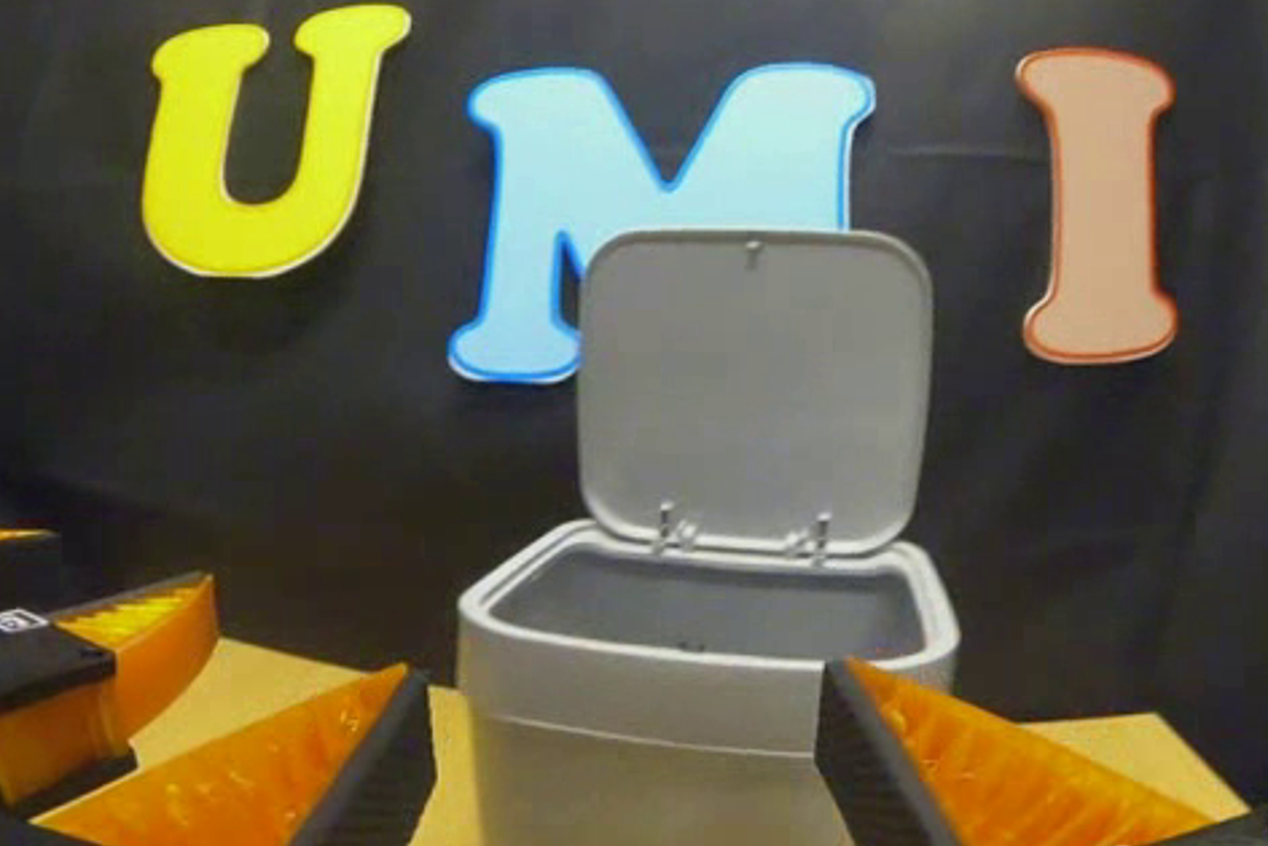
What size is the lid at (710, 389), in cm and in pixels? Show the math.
Physical size: about 19.2 cm
Endpoints: (576, 389), (925, 389)
Apparent size = 925 - 576 = 349 px
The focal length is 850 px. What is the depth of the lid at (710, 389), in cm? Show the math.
Depth = focal length * physical size / apparent size = 850 * 19.2 / 349 = 46.8 cm
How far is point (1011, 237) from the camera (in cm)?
65.3
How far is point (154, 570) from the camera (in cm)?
77.5
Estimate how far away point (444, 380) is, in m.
0.726
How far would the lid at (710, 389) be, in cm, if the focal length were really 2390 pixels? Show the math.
Depth = focal length * physical size / apparent size = 2390 * 19.2 / 349 = 131.5 cm
